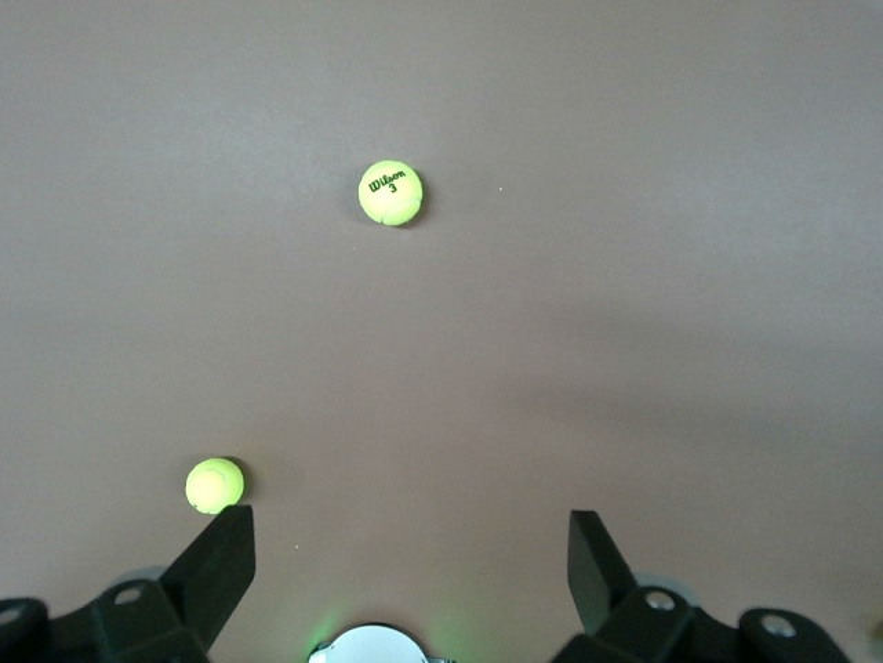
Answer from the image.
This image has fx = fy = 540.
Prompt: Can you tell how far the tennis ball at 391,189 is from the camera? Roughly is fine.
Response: about 56 centimeters

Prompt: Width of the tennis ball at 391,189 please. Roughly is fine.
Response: about 7 centimeters

